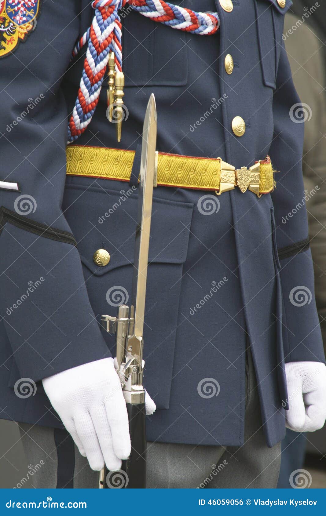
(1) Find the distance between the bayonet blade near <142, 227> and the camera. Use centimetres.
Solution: approximately 145cm
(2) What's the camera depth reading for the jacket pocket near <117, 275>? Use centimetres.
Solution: approximately 160cm
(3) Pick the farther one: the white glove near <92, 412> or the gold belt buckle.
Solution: the gold belt buckle
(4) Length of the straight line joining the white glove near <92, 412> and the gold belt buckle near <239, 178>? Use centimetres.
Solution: approximately 49cm
